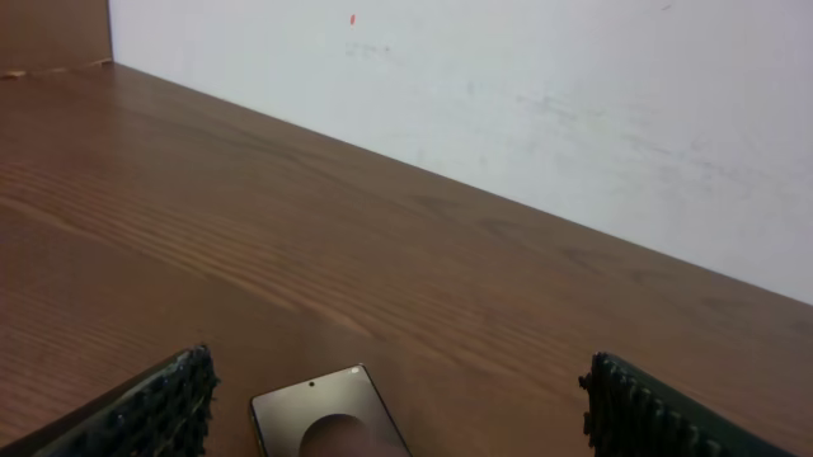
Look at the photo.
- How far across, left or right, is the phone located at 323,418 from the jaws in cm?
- Left by 5.0 cm
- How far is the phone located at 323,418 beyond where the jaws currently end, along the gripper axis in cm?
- 9.7 cm
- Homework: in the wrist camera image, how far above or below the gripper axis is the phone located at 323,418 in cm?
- Down by 13.4 cm
